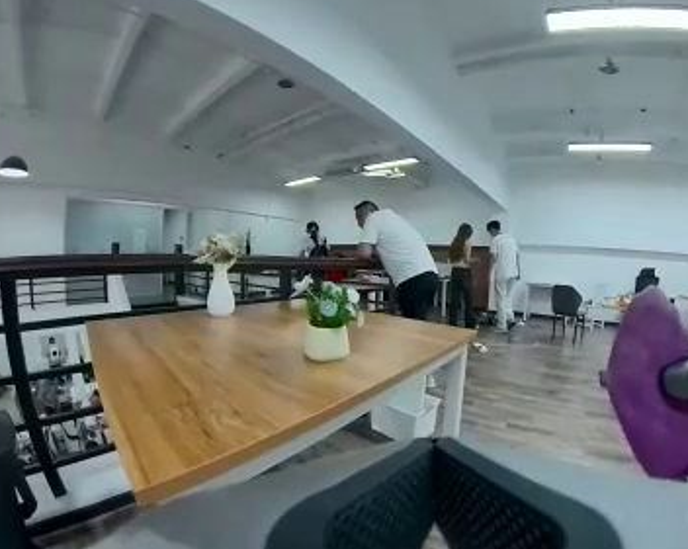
The range from the camera to the potted plant seen at (327, 325) is 67 cm.
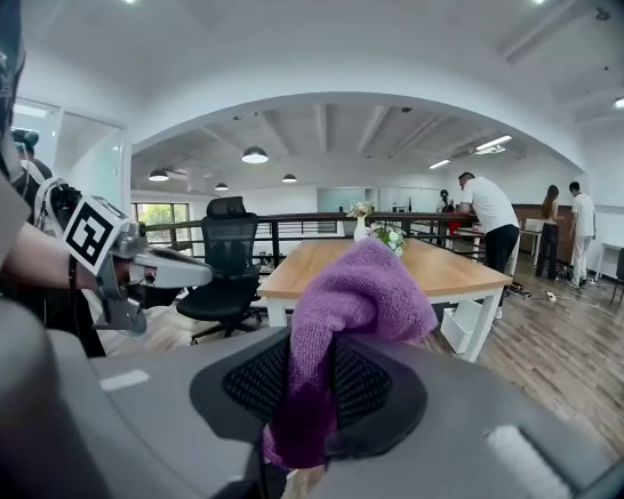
The range from the camera to the purple cloth seen at (348, 320) is 9 cm.
